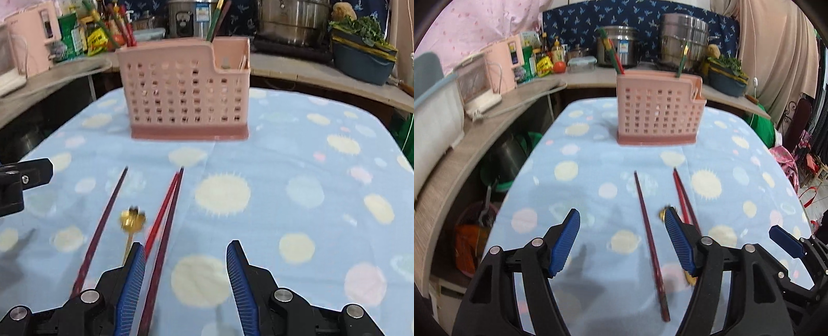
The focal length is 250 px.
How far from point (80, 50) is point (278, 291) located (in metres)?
1.031

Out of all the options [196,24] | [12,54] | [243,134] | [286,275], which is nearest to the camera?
[286,275]

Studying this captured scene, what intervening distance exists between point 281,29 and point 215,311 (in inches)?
32.74

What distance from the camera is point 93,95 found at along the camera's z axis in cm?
73.5

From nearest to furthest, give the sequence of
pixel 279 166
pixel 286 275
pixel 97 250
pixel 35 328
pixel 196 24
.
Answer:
pixel 35 328, pixel 286 275, pixel 97 250, pixel 279 166, pixel 196 24

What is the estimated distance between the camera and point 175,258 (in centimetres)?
21.3

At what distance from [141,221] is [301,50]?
76.6 centimetres

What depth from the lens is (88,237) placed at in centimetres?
22.9

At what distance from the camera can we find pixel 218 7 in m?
0.308

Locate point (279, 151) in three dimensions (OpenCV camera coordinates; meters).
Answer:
(0.104, -0.025, 0.346)

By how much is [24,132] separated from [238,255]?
72.0cm

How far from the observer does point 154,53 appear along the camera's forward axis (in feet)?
0.988

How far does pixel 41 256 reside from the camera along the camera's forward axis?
205 millimetres

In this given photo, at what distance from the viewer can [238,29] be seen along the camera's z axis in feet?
3.602

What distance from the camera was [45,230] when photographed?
23.3cm

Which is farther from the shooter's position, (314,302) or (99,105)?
(99,105)

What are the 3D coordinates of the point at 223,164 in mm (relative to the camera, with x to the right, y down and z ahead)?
(21, -4, 321)

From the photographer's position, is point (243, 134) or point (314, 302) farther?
point (243, 134)

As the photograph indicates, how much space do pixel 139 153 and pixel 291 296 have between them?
31.2 centimetres

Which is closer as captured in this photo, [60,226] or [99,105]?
[60,226]

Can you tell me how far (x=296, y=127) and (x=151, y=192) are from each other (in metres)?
0.275

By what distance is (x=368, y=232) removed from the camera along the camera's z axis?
0.223 metres

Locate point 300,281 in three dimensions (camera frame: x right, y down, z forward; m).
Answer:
(0.083, 0.096, 0.188)
